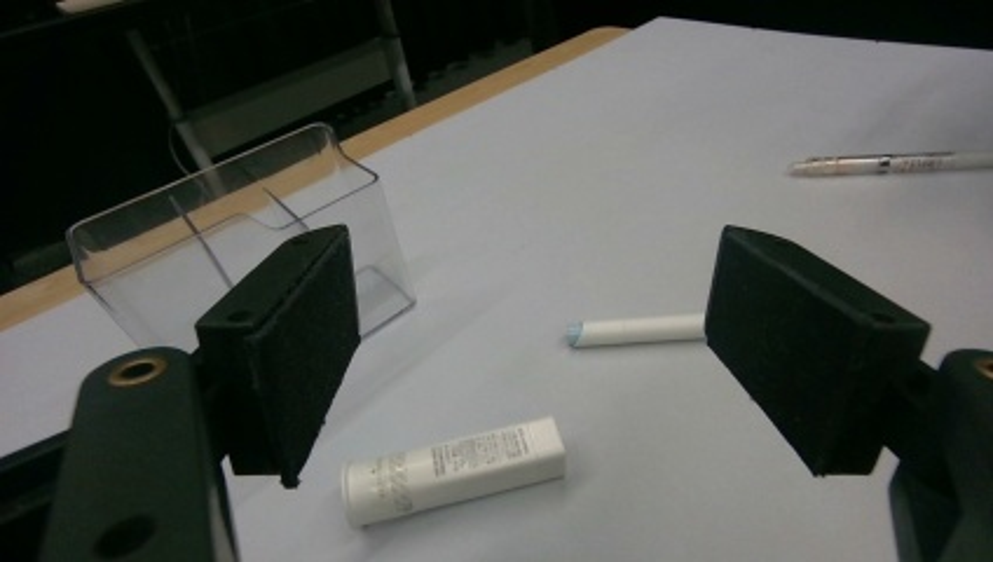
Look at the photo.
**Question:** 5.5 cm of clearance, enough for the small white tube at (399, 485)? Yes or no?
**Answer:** Yes.

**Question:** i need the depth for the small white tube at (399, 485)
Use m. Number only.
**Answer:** 0.196

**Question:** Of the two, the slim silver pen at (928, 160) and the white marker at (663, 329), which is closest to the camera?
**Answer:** white marker

